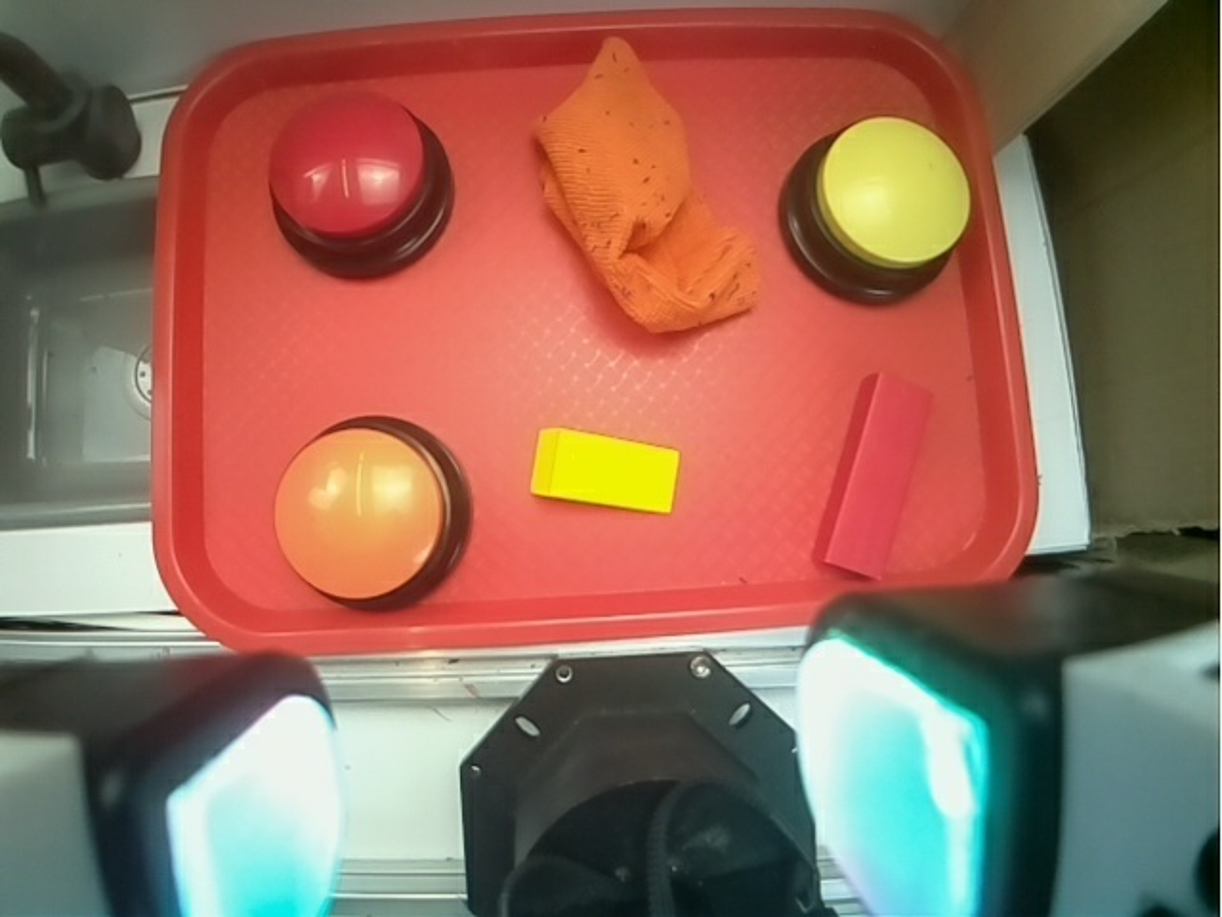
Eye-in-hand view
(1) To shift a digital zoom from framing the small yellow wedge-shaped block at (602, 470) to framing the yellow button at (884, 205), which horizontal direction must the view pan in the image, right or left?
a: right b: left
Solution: a: right
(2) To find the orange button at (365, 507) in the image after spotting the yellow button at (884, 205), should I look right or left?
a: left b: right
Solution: a: left
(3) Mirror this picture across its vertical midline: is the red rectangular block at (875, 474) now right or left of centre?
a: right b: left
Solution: b: left
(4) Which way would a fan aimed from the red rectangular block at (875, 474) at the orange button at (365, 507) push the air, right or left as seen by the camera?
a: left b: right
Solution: a: left
